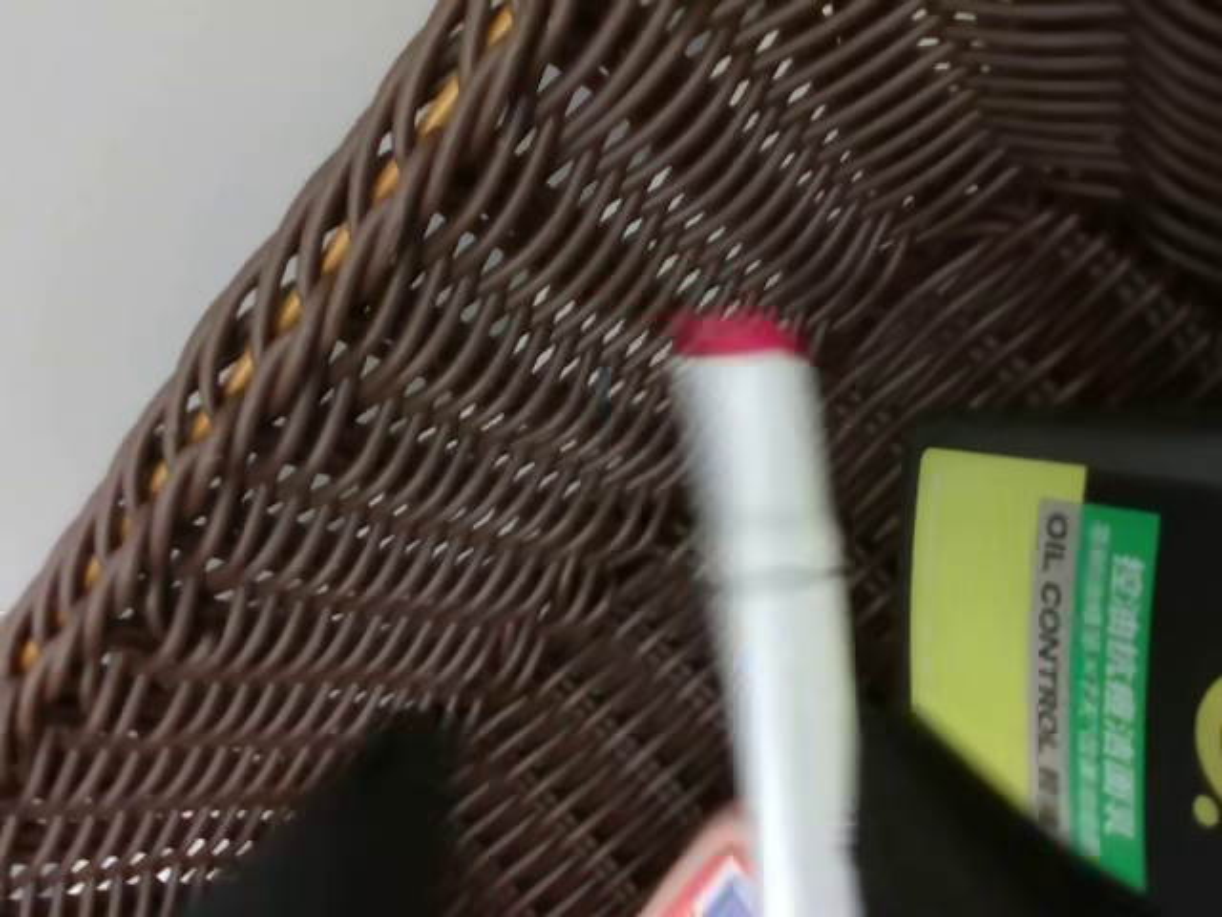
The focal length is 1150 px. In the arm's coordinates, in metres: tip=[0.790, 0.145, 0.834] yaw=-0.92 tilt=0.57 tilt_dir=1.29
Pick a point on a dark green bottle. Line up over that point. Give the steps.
Dark green bottle: at (1070, 690)
Spot straight below the gripper: (772, 681)
Error right in the picture ≈ 0.041 m
Error up in the picture ≈ 0.005 m
Picture right, in the arm's axes = (cos(yaw), sin(yaw)) = (cos(-0.92), sin(-0.92)) = (0.606, -0.796)
Picture up, in the arm's axes = (-sin(yaw), cos(yaw)) = (0.796, 0.606)
Move = error right · picture right + error up · picture up = 0.041 · (0.606, -0.796) + 0.005 · (0.796, 0.606) = (0.029, -0.030) m
New position = tip + move = (0.790, 0.145) + (0.029, -0.030) = (0.819, 0.115) m
Length of the move = √(0.029² + (-0.030)²) = 0.042 m
Lined up before moving (within 0.02 m)? 0.042 ≥ 0.02, so no
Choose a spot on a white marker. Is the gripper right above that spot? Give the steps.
White marker: at (764, 575)
Spot straight below the gripper: (772, 681)
Error right in the picture ≈ -0.002 m
Error up in the picture ≈ 0.015 m
Picture right, in the arm's axes = (cos(yaw), sin(yaw)) = (cos(-0.92), sin(-0.92)) = (0.606, -0.796)
Picture up, in the arm's axes = (-sin(yaw), cos(yaw)) = (0.796, 0.606)
Move = error right · picture right + error up · picture up = -0.002 · (0.606, -0.796) + 0.015 · (0.796, 0.606) = (0.011, 0.011) m
New position = tip + move = (0.790, 0.145) + (0.011, 0.011) = (0.801, 0.156) m
Length of the move = √(0.011² + 0.011²) = 0.016 m
Lined up (within 0.02 m)? 0.016 < 0.02, so yes
